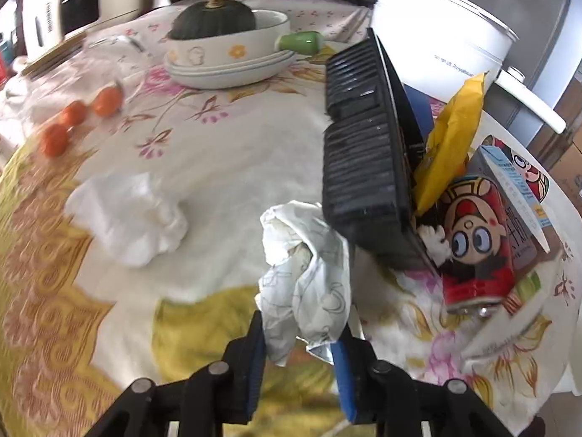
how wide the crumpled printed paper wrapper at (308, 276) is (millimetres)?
37
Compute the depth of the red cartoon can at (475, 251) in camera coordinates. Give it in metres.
0.121
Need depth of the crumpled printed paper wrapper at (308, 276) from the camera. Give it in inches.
4.0
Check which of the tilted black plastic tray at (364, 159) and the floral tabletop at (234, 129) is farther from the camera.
floral tabletop
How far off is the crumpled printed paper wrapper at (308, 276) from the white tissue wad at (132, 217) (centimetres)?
10.3
